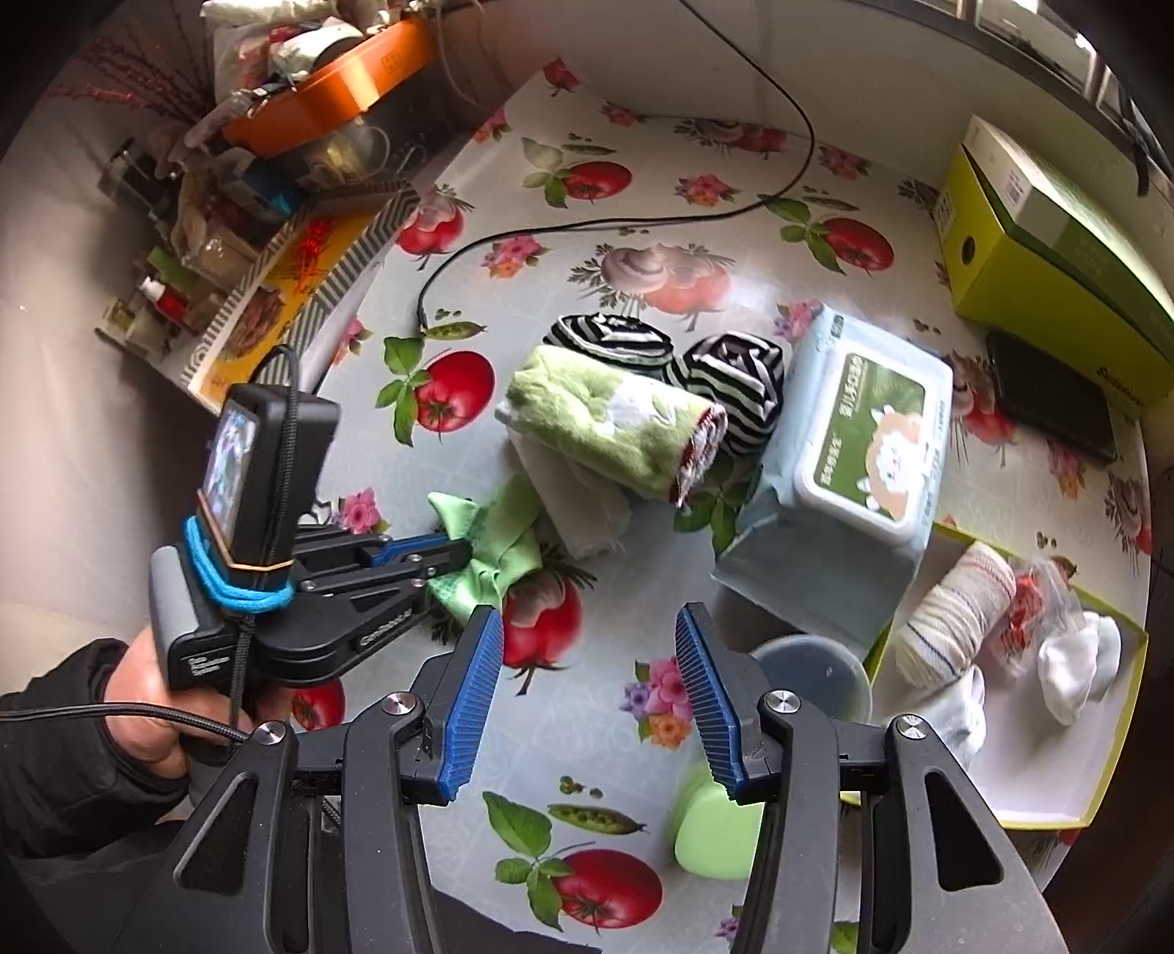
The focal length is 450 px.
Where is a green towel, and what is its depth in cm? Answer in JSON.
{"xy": [650, 435], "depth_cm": 20.8}
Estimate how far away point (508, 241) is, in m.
0.35
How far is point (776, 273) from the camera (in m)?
0.29
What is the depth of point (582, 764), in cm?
22.7
